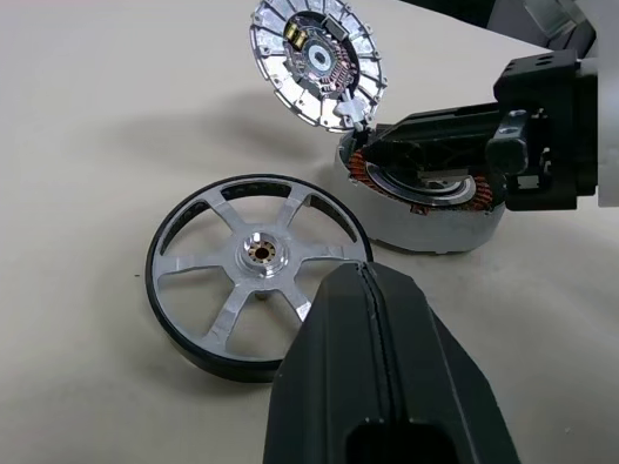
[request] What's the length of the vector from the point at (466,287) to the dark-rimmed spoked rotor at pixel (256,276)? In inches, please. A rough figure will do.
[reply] roughly 4 inches
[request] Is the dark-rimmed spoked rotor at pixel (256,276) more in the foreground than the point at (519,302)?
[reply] Yes
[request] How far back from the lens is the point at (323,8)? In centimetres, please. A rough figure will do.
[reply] Roughly 27 centimetres.
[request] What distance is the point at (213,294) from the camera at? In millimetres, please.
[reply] The camera is 185 millimetres from the point at (213,294).
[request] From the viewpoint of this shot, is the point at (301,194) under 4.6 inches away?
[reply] No
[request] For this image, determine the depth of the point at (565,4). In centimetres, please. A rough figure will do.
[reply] About 15 centimetres from the camera.
